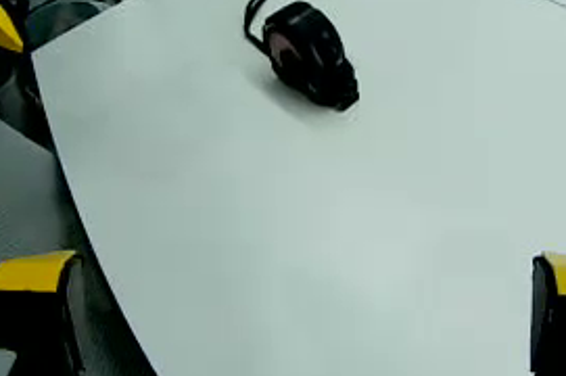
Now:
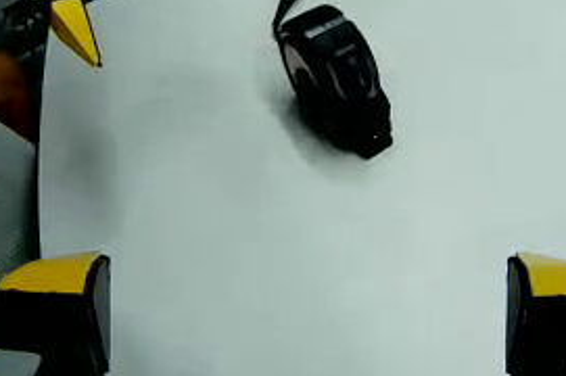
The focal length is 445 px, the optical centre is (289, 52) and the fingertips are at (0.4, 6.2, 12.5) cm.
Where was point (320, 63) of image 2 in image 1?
[303, 42]
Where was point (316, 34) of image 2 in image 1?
[296, 21]
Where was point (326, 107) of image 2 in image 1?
[309, 74]
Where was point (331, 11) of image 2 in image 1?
[303, 5]
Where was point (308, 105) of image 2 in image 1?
[292, 75]
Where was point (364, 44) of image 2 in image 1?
[330, 25]
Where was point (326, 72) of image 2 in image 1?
[308, 47]
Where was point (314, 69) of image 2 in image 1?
[298, 47]
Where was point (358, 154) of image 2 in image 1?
[334, 108]
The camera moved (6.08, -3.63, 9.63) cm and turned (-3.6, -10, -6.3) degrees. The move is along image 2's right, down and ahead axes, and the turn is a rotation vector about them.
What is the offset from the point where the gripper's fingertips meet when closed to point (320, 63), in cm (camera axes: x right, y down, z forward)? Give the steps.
Same point in image 1: (303, 42)
Lens distortion: small
With the camera's turn undone = (303, 42) rotated by (3.6, 10, 6.3) degrees = (385, 19)
Parallax in x = 385 − 320 = 65 px
Pixels from centre = 385 − 289 = 96 px
Depth = (focal length × move right − pixels from centre × move ahead) / parallax = (445 × 6.08 − 96 × 9.63) / 65 = (2705.6 − 924.48) / 65 = 1781.12 / 65 = 27.4 cm
Right of the camera = (x − centre x) × depth / focal length = (320 − 289) × 27.4 / 445 = 1.9 cm
Down from the camera = (y − centre y) × depth / focal length = (63 − 52) × 27.4 / 445 = 0.7 cm
From the fingertips = (right, down, depth) − fingertips = (1.9, 0.7, 27.4) − (0.4, 6.2, 12.5) = (1.5, -5.5, 14.9) cm
Between the fingers? no
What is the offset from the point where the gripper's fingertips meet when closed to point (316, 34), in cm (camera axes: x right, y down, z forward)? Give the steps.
Same point in image 1: (296, 21)
Lens distortion: small
With the camera's turn undone = (296, 21) rotated by (3.6, 10, 6.3) degrees = (380, -3)
Parallax in x = 380 − 316 = 64 px
Pixels from centre = 380 − 289 = 91 px
Depth = (focal length × move right − pixels from centre × move ahead) / parallax = (445 × 6.08 − 91 × 9.63) / 64 = (2705.6 − 876.33) / 64 = 1829.27 / 64 = 28.6 cm
Right of the camera = (x − centre x) × depth / focal length = (316 − 289) × 28.6 / 445 = 1.7 cm
Down from the camera = (y − centre y) × depth / focal length = (34 − 52) × 28.6 / 445 = -1.2 cm
From the fingertips = (right, down, depth) − fingertips = (1.7, -1.2, 28.6) − (0.4, 6.2, 12.5) = (1.3, -7.4, 16.1) cm
Between the fingers? no
